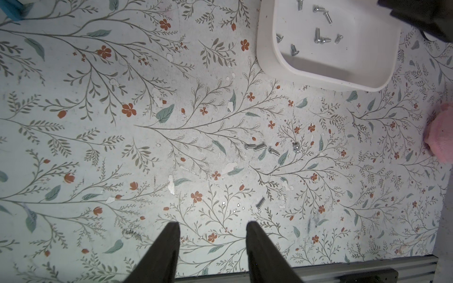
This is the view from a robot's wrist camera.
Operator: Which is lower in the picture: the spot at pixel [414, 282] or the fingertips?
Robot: The spot at pixel [414, 282].
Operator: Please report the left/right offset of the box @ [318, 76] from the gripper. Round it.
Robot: Right 6 inches.
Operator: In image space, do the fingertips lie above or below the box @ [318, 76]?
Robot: Below.
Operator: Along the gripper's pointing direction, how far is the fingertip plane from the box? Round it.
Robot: 7 inches.
